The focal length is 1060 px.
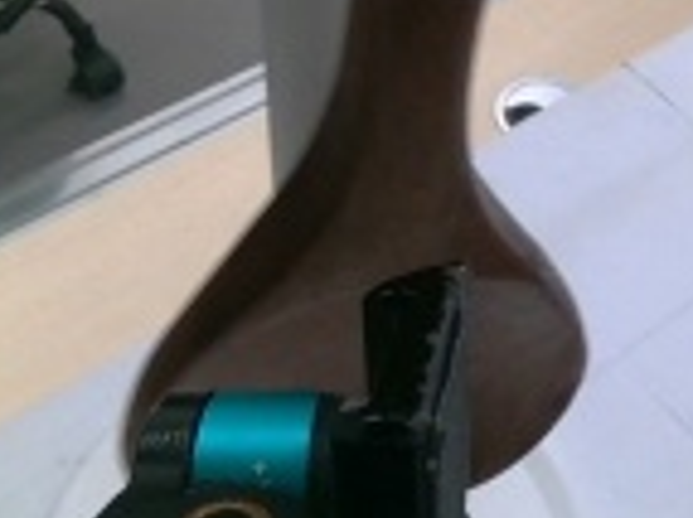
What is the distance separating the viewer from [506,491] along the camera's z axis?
414 millimetres

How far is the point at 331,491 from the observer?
0.255ft

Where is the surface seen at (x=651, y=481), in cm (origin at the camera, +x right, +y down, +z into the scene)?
(12.9, 9.4, 42.8)

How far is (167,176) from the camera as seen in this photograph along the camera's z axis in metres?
0.542

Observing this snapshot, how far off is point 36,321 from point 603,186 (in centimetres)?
27.2

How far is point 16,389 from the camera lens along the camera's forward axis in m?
0.462

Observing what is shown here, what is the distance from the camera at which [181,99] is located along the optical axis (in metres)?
1.420

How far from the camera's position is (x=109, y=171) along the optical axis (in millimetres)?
1344

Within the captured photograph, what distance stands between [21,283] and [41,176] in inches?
34.49

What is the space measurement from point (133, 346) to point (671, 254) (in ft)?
0.824

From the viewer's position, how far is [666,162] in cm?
52.7

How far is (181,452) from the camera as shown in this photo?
0.080 meters

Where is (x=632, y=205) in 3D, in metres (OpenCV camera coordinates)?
(0.143, -0.027, 0.511)

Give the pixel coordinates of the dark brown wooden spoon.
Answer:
[419,118]
